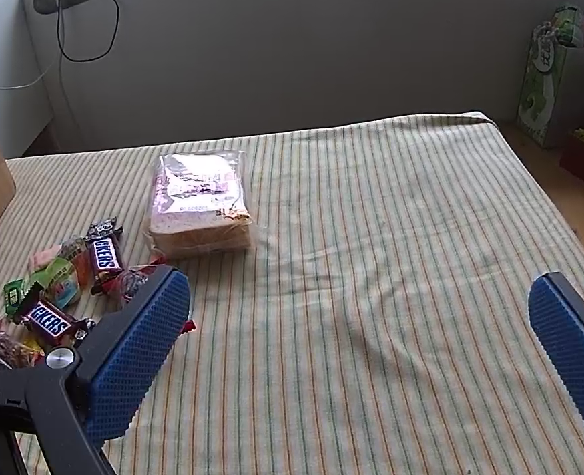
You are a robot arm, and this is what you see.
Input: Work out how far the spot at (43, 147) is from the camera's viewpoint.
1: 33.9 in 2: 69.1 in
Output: 1
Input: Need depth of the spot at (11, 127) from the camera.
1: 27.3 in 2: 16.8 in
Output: 1
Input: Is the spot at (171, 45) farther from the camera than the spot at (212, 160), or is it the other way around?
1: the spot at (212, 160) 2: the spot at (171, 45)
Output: 2
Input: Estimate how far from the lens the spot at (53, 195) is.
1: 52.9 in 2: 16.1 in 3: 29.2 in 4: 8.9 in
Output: 2
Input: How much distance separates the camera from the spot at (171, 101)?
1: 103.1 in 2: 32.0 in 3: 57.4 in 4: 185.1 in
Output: 2
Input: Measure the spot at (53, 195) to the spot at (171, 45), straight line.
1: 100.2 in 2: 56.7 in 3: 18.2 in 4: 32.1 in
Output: 3
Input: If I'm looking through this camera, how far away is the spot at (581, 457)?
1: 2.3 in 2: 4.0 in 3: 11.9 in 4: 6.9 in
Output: 4
